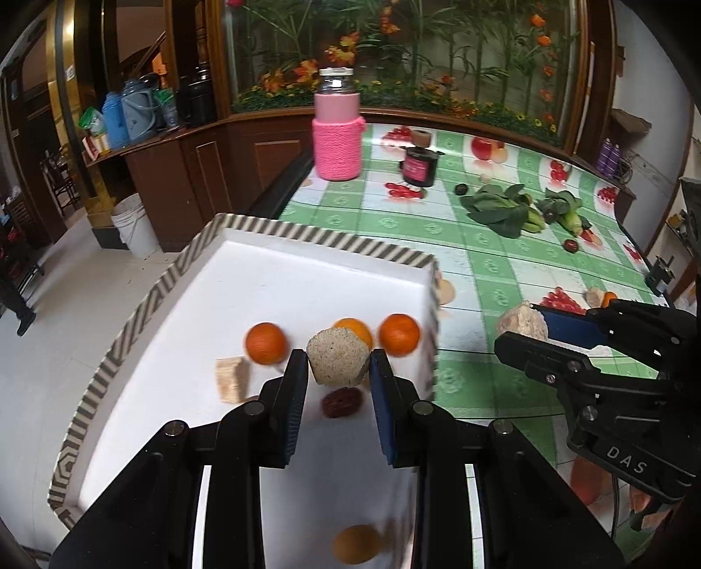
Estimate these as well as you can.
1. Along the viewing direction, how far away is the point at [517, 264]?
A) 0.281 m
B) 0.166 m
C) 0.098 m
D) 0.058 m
A)
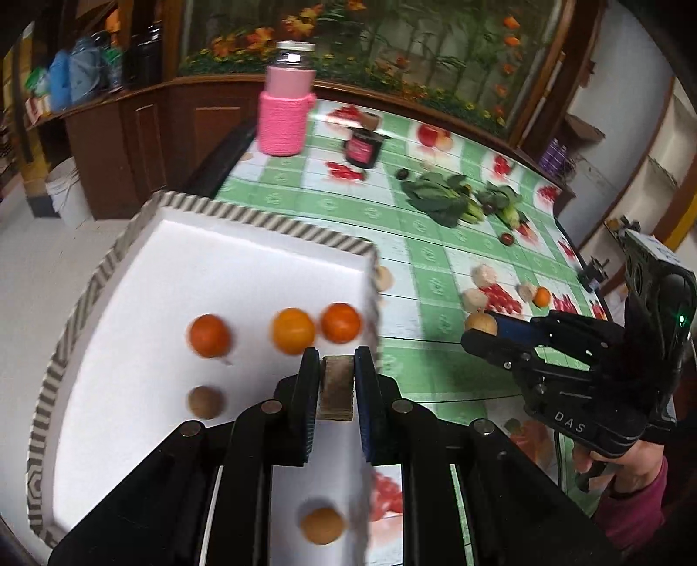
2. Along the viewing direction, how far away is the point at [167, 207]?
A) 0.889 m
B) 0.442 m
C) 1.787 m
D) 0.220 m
D)
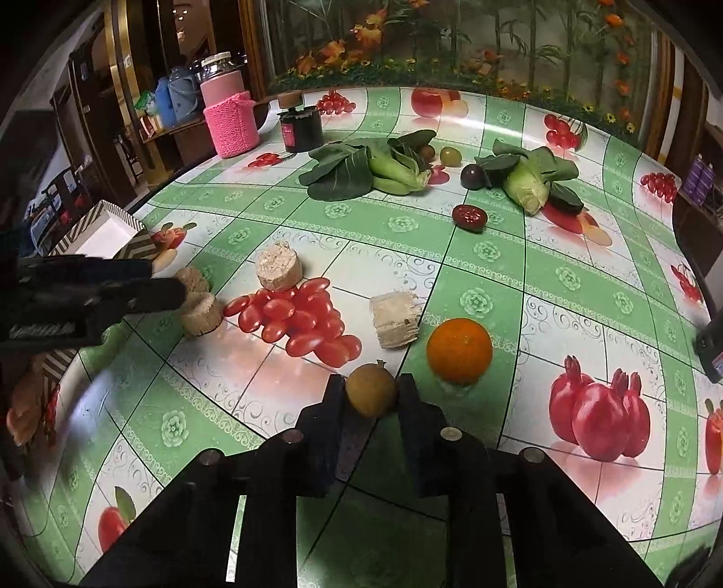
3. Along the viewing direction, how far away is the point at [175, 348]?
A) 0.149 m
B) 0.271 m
A)
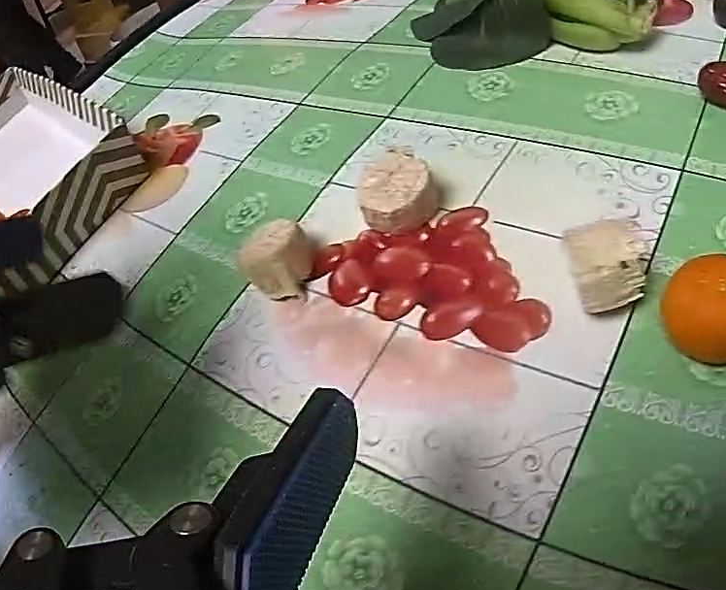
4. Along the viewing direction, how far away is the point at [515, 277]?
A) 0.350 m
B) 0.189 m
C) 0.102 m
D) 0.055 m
B)
